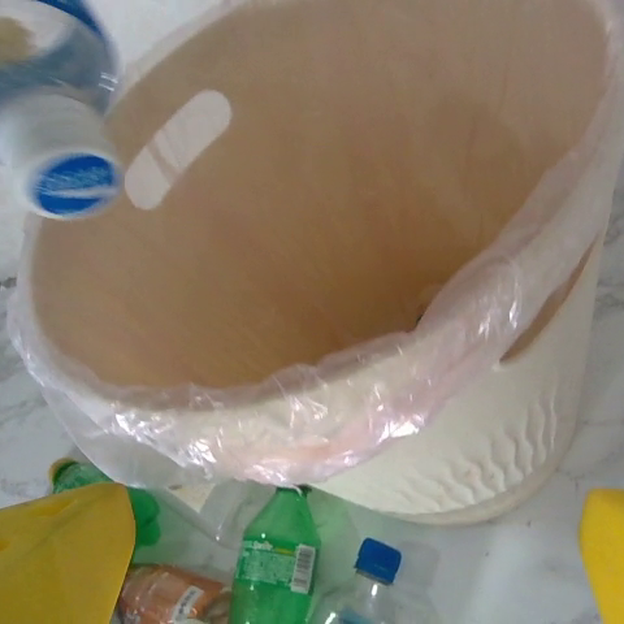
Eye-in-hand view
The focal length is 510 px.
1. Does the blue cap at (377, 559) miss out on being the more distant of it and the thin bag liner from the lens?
no
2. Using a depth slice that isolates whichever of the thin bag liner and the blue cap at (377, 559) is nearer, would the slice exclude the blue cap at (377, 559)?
yes
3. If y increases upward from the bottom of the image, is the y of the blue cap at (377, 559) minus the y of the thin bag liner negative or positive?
negative
